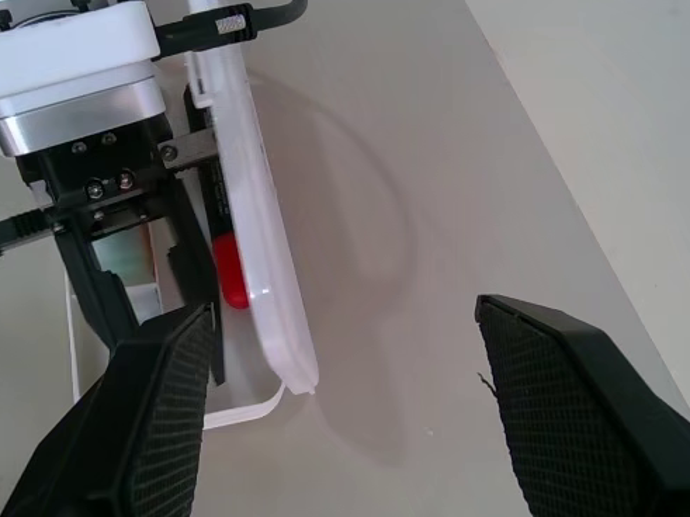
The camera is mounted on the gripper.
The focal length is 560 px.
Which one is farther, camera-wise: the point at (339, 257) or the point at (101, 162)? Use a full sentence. Comparing the point at (101, 162) and the point at (339, 257), the more distant object is the point at (339, 257).
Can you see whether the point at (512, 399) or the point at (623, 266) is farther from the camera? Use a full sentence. Between the point at (512, 399) and the point at (623, 266), the object deeper in the scene is the point at (623, 266).
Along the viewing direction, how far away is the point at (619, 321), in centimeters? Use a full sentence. The point at (619, 321) lies at roughly 32.5 centimetres from the camera.
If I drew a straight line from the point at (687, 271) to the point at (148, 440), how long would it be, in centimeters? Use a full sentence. The segment joining the point at (687, 271) and the point at (148, 440) has a length of 37.0 centimetres.
